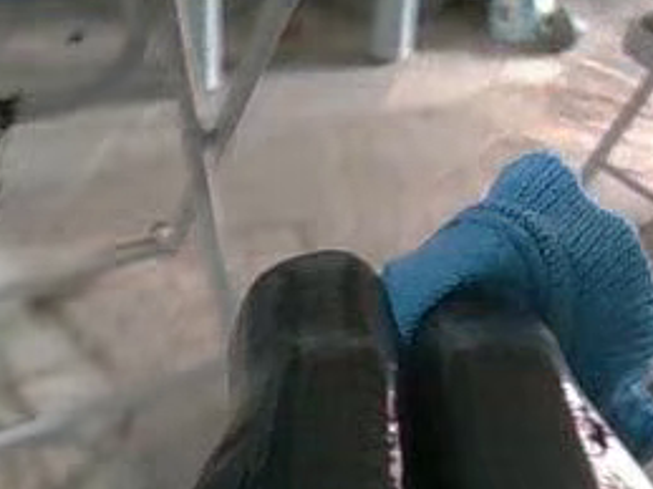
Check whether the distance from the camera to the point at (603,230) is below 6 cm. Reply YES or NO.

NO

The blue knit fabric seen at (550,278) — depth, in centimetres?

About 9 cm from the camera.

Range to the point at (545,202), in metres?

It's about 0.09 m away.

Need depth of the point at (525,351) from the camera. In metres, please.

The point at (525,351) sits about 0.08 m away.

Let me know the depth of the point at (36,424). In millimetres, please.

Maybe 1032 mm.

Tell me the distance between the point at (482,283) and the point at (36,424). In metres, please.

Straight line: 1.01 m.

